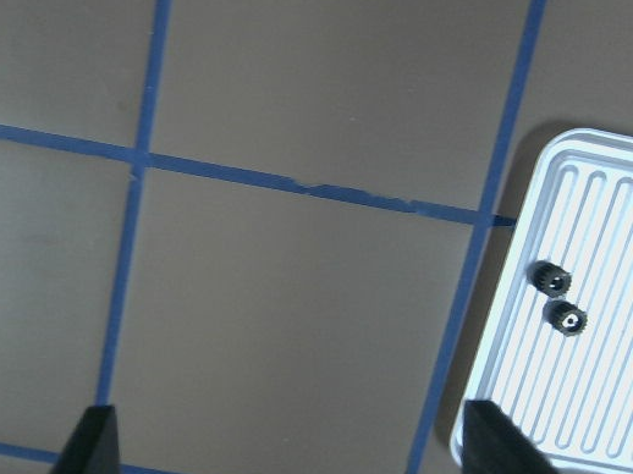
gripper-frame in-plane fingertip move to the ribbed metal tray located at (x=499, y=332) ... right by 17 centimeters; down by 5 centimeters
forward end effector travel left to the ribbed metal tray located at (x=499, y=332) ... 24 centimeters
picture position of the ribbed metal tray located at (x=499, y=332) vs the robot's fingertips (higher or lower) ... higher
